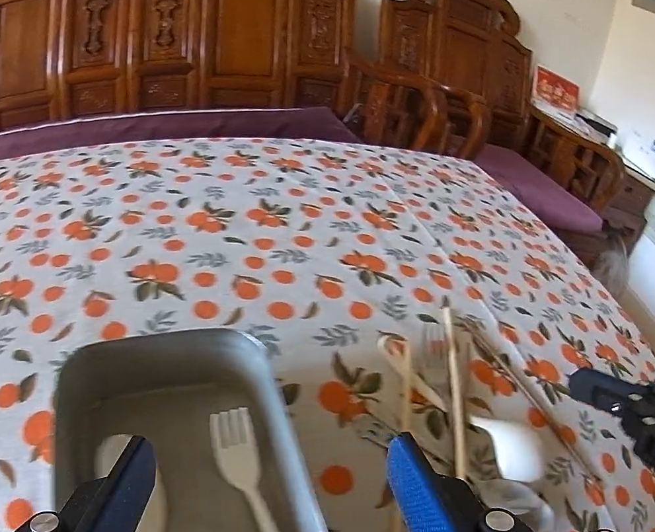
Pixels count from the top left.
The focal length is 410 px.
Distance from the point at (151, 105) to the point at (436, 114) in cm? A rough figure will do. Say it as you would aloud.
eighty-four centimetres
Camera-to-point at (489, 58) range in cm? A rough figure will do. Say it as you would aloud.
one hundred thirty-nine centimetres
Which is farther from the spot the photo was taken from, the point at (567, 73) or the point at (436, 114)?
the point at (567, 73)
Does the camera see the point at (151, 105) at a greater distance than the point at (125, 281)?
yes
